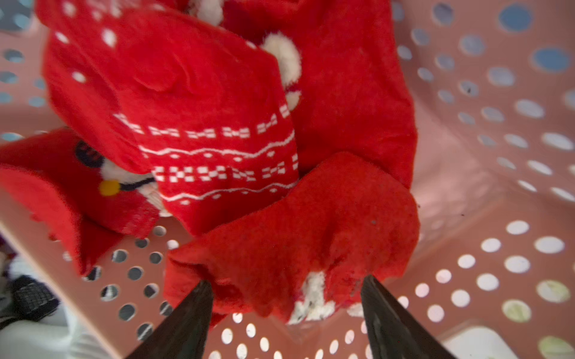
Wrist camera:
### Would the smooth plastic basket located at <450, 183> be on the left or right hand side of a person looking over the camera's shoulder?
right

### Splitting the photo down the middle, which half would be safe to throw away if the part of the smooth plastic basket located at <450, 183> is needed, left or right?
left

